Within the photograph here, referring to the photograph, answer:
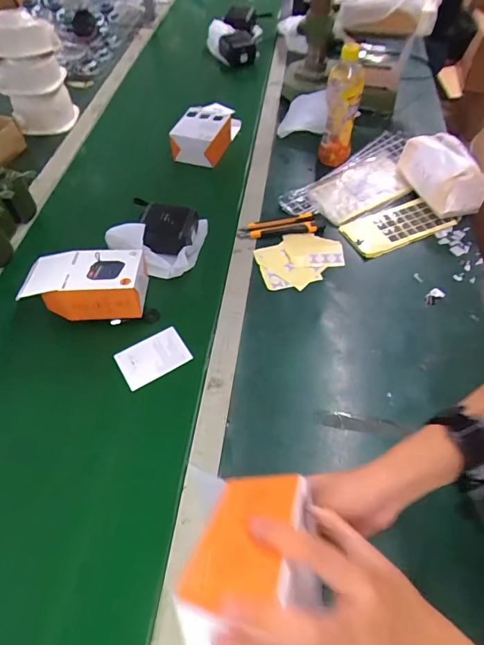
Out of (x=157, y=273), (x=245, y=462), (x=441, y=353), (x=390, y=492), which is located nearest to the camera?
(x=390, y=492)

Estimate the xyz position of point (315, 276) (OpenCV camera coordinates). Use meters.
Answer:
(0.126, -0.078, 0.690)

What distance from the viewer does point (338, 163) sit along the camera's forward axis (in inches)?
34.23

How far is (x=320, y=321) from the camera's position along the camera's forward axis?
63.9cm

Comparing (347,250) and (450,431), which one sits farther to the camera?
(347,250)

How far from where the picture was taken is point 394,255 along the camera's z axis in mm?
716

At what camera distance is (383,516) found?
1.127 feet

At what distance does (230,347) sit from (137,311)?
0.154 metres

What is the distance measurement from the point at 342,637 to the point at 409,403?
15.29 inches

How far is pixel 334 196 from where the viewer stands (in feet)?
2.612

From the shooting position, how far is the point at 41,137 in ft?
3.171

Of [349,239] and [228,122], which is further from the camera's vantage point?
[228,122]

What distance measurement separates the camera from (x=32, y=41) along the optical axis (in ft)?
2.741

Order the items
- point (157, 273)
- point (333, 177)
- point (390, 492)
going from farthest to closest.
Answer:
point (333, 177), point (157, 273), point (390, 492)

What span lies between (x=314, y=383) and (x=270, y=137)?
1.950ft

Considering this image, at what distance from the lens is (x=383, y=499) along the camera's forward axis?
1.105 feet

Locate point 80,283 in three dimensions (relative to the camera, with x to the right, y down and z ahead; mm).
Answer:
(-240, -58, 604)

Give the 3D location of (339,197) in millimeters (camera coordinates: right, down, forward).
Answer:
(190, -245, 793)

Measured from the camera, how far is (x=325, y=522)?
12.06 inches

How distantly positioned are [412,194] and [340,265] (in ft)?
0.817

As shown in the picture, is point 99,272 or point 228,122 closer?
point 99,272

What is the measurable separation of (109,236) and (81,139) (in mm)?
489

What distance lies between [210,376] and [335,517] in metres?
0.314
